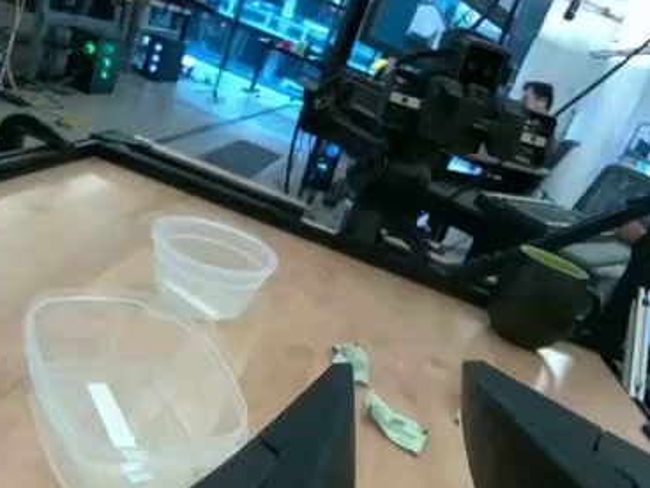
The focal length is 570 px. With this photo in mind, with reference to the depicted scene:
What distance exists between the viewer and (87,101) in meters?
4.595

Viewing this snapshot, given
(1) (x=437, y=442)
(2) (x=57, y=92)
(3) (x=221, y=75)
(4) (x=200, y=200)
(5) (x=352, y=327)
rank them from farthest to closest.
(3) (x=221, y=75), (2) (x=57, y=92), (4) (x=200, y=200), (5) (x=352, y=327), (1) (x=437, y=442)

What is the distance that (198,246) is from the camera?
0.519 m

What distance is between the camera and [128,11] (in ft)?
16.685

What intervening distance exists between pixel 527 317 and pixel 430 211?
49.2cm

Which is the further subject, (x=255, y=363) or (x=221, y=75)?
(x=221, y=75)

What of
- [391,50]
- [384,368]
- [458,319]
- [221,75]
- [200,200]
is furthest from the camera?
[221,75]

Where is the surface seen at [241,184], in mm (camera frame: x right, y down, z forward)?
(-116, -81, 808)

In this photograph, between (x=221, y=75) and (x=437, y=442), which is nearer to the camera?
(x=437, y=442)

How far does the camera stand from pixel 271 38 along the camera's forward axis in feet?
16.582

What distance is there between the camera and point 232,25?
16.735 feet

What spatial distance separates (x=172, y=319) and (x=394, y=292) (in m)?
0.310

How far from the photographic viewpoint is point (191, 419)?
0.346 m

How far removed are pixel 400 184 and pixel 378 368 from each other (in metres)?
0.303

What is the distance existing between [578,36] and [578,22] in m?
0.106

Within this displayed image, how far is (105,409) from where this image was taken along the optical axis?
32.9 cm

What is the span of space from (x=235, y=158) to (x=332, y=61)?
319.8 centimetres

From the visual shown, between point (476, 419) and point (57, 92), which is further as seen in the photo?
point (57, 92)

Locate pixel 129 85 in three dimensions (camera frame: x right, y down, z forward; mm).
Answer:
(-1772, -1432, 5375)

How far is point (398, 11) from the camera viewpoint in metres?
1.225

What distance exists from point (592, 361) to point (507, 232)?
34.7cm

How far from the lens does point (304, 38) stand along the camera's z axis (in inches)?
196.68

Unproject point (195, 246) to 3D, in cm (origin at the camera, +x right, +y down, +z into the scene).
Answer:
(-11.5, 0.3, 51.8)
